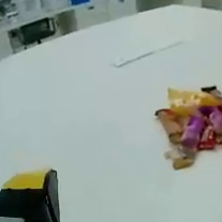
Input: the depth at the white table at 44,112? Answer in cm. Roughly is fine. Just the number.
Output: 53
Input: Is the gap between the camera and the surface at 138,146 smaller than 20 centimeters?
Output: nope
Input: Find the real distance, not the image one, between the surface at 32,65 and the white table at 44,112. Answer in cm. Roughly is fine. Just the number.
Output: 40
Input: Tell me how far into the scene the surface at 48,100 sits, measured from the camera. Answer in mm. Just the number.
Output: 573
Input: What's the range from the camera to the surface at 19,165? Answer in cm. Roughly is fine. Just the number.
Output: 39
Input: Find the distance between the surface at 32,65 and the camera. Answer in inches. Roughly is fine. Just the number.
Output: 34
